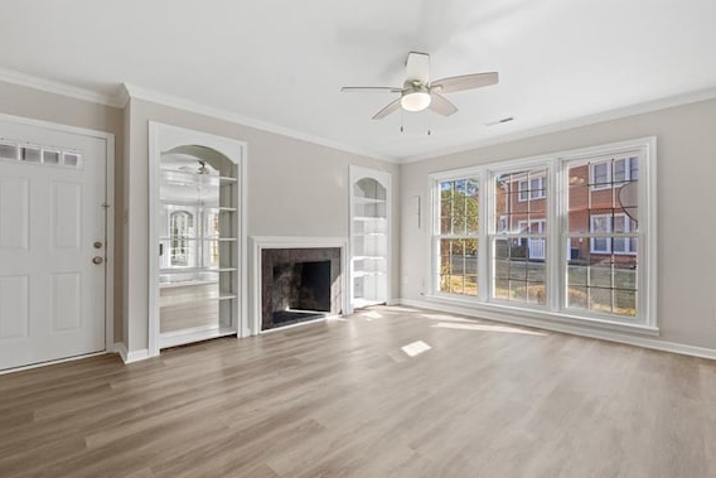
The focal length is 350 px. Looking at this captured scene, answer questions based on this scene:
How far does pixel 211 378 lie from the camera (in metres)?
2.76

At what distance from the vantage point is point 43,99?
9.99 ft

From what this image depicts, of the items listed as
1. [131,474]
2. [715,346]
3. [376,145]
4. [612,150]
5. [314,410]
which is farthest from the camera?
[376,145]

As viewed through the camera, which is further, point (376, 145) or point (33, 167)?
point (376, 145)

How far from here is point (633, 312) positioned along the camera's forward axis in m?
3.89

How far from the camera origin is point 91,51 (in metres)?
2.58

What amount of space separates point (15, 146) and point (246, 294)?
245 centimetres

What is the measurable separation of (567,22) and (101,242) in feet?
14.0

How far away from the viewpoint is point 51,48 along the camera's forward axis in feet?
8.33

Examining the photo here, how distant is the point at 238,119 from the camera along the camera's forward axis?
396 cm

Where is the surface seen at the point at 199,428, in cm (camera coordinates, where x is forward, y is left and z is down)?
(204, 95, 114)

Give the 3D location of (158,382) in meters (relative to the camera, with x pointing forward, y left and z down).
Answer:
(2.67, 1.58, 1.13)

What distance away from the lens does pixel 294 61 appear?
2.77 m

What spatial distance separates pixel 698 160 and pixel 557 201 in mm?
1266

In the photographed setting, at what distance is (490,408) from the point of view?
235 centimetres

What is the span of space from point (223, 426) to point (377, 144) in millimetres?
4142

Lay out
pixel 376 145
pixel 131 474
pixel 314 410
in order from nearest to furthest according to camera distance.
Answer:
pixel 131 474 → pixel 314 410 → pixel 376 145

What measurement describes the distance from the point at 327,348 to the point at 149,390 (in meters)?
1.62

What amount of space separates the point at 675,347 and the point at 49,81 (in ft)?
21.3

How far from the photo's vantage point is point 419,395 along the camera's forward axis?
253 cm

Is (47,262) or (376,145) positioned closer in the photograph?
(47,262)

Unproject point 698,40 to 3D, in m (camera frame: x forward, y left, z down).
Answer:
(2.57, -2.43, -1.42)

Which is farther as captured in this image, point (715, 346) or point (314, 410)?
point (715, 346)
